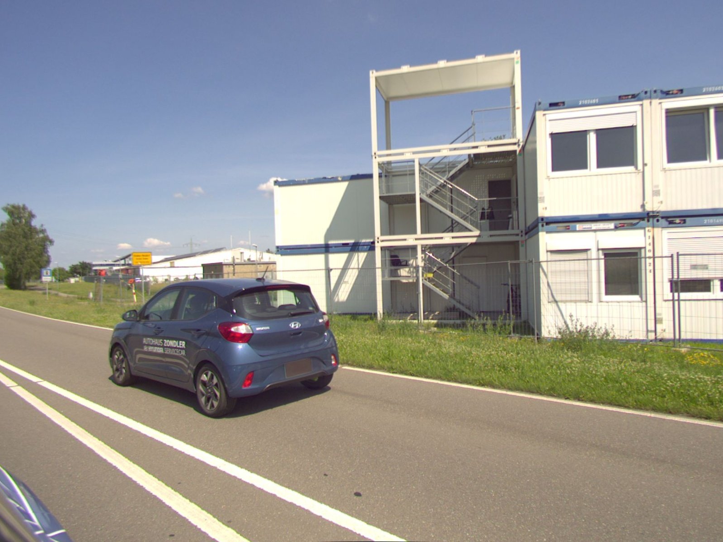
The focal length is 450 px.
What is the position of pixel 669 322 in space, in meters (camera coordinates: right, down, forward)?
(6.88, 1.12, 9.84)

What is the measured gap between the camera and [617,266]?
11.3 meters

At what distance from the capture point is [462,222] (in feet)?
47.9

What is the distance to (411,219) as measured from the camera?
17.4 m

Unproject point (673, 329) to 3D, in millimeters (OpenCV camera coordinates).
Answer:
(6990, 1271, 9846)

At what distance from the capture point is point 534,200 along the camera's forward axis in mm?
11595

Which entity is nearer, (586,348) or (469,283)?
(586,348)

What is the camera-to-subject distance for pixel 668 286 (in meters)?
9.80

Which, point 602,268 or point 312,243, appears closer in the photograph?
point 602,268

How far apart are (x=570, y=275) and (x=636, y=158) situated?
129 inches

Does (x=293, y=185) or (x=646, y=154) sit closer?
(x=646, y=154)

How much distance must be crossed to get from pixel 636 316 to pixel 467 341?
14.1 feet

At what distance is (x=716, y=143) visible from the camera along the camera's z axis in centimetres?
963

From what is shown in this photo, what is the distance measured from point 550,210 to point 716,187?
343cm

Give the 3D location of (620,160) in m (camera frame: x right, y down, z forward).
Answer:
(6.94, -2.89, 11.84)

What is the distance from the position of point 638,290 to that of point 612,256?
196 centimetres

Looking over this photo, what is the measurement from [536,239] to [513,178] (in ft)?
17.1

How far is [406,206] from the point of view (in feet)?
57.4

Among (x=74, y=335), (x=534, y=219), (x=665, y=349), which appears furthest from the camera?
(x=74, y=335)

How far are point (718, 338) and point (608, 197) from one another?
379 cm

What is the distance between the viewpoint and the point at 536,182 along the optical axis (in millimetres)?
10855

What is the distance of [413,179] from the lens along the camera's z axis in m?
17.4

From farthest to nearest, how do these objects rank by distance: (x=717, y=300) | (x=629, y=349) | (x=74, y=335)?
(x=74, y=335) > (x=717, y=300) > (x=629, y=349)
